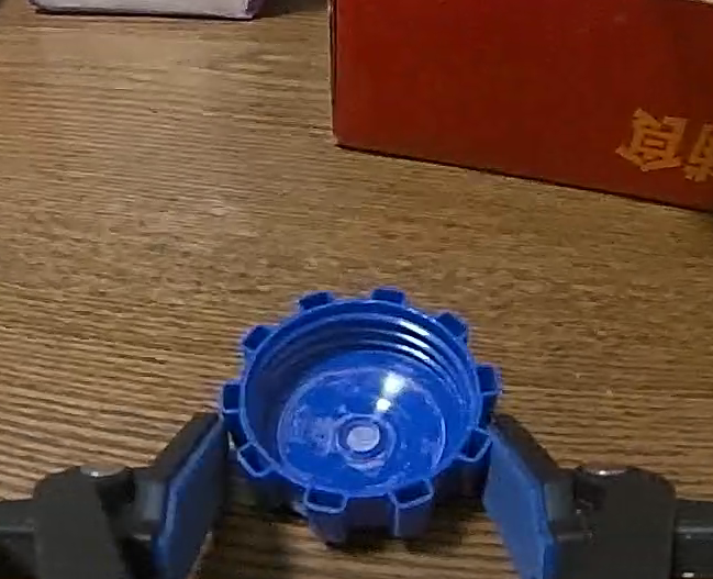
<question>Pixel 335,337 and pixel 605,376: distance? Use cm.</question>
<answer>around 7.0 centimetres</answer>
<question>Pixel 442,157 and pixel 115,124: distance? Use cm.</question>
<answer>around 10.8 centimetres</answer>
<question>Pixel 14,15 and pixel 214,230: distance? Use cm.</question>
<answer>around 17.5 centimetres</answer>
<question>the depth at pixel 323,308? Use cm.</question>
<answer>around 16.9 centimetres</answer>
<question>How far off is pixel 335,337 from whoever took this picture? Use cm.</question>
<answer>around 17.2 centimetres</answer>
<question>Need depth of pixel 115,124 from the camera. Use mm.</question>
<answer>around 262 millimetres</answer>
